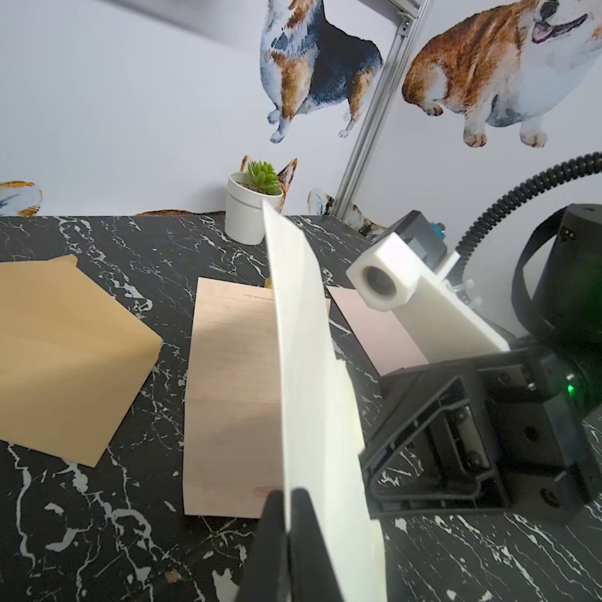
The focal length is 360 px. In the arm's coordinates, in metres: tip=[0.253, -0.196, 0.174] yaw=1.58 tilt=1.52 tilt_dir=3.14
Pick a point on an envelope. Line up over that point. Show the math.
Envelope: pixel (7, 351)
Going straight down, the gripper lands at: (291, 508)
Error right in the picture ≈ -0.193 m
Error up in the picture ≈ 0.183 m
Picture right, in the arm's axes = (cos(yaw), sin(yaw)) = (cos(1.58), sin(1.58)) = (-0.009, 1.000)
Picture up, in the arm's axes = (-sin(yaw), cos(yaw)) = (-1.000, -0.009)
Move = error right × picture right + error up × picture up = -0.193 × (-0.009, 1.000) + 0.183 × (-1.000, -0.009) = (-0.181, -0.195) m
Goal = tip + move = (0.253, -0.196) + (-0.181, -0.195) = (0.072, -0.391) m
Distance to move = √((-0.181)² + (-0.195)²) = 0.266 m
Lined up before the move (within 0.02 m)? 0.266 ≥ 0.02, so no
